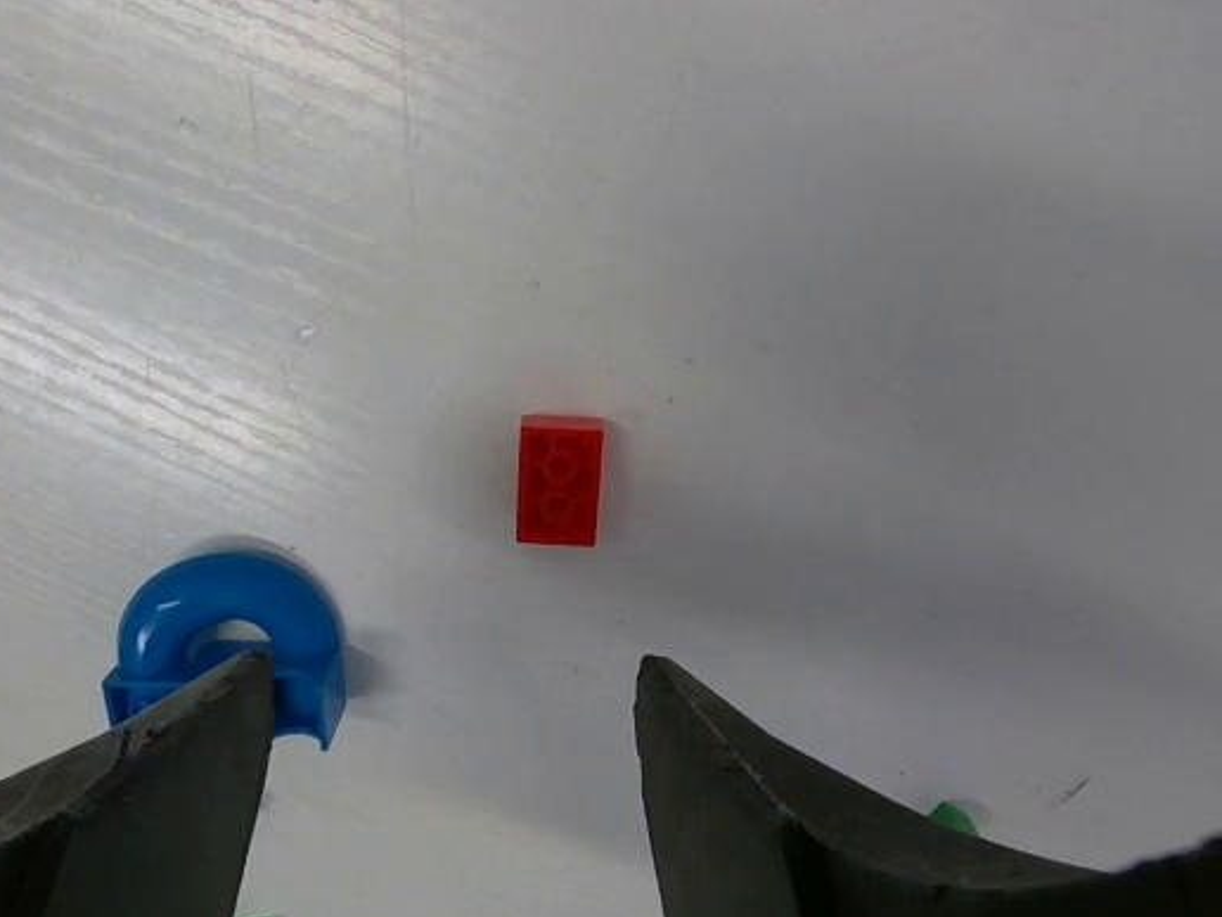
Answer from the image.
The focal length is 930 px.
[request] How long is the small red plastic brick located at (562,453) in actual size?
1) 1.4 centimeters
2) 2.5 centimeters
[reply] 2
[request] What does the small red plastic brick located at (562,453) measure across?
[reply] 1.6 centimeters.
